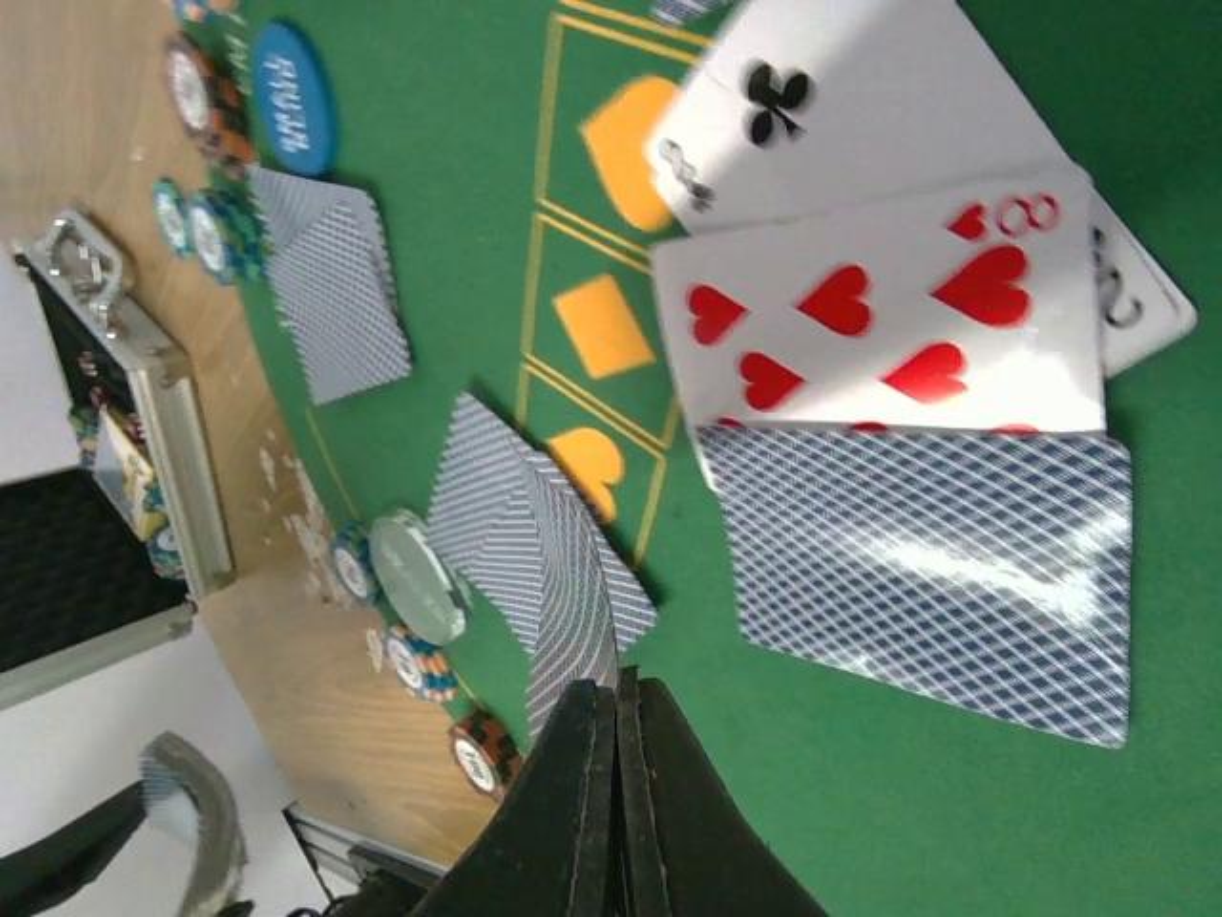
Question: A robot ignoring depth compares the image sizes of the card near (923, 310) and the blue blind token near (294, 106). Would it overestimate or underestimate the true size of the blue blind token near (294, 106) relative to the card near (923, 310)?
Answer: underestimate

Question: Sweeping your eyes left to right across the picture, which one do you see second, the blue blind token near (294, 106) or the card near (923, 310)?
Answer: the card

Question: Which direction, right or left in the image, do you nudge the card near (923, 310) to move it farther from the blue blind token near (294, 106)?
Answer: right

